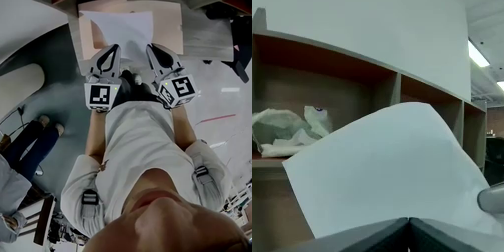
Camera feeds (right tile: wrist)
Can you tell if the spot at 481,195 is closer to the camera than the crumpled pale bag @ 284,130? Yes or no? Yes.
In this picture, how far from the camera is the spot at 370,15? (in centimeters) Approximately 48.6 centimeters.
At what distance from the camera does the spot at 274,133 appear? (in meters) Approximately 0.245 meters.
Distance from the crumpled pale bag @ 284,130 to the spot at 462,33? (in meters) Approximately 1.081 meters.
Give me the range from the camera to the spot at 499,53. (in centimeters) Approximately 217.2 centimeters.
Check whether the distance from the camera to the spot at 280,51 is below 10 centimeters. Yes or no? No.
